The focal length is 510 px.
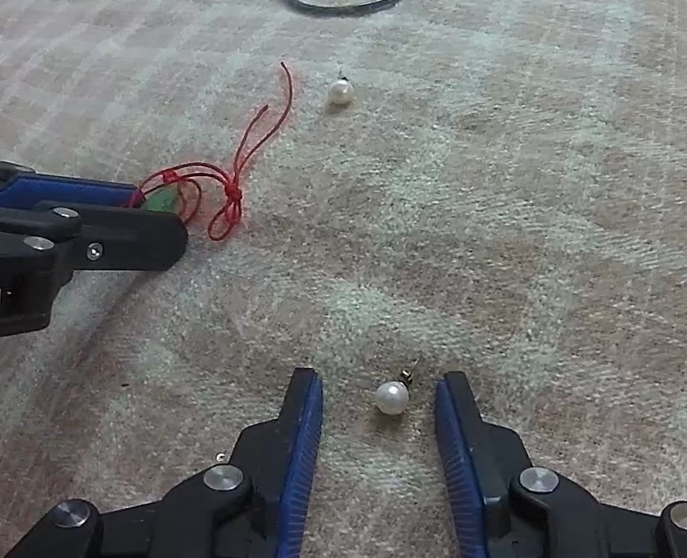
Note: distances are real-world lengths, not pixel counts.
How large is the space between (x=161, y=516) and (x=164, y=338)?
80mm

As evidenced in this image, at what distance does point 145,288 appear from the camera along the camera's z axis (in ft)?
0.497

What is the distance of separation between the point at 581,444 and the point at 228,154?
142 mm

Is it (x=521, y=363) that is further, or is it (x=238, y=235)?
(x=238, y=235)

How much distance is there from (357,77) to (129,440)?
0.144m

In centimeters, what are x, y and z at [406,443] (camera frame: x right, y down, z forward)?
(1.5, 4.0, 11.8)

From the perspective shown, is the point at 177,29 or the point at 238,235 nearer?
the point at 238,235

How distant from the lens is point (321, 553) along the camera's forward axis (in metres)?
0.108

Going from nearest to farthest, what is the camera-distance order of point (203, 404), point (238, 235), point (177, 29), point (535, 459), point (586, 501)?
point (586, 501) < point (535, 459) < point (203, 404) < point (238, 235) < point (177, 29)

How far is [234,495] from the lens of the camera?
7.5cm

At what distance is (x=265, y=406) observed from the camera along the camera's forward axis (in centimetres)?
12.8

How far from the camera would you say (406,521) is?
4.28 inches

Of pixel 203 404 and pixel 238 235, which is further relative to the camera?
pixel 238 235

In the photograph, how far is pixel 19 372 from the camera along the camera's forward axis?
0.147 m

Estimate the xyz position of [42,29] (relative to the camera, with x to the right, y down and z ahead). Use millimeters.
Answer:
(-201, -159, 261)

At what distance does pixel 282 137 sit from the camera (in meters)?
0.169

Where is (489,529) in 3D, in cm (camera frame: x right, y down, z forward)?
(2.2, 3.9, 7.0)

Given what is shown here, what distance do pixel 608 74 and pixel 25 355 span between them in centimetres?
23.2

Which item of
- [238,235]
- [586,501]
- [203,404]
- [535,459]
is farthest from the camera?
[238,235]

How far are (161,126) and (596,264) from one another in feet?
0.537

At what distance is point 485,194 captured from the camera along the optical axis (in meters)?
0.144

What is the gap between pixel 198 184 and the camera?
0.165 m

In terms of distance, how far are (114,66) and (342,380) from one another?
0.636ft
